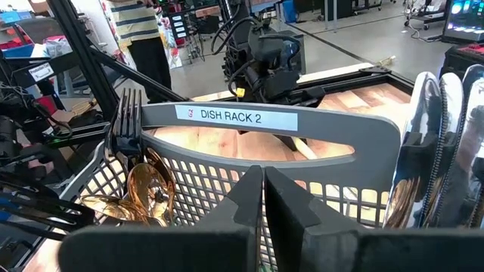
What's the distance from the claw tips to the fork at (130, 113)?
A) 7.8 cm B) 32.6 cm C) 16.0 cm

C

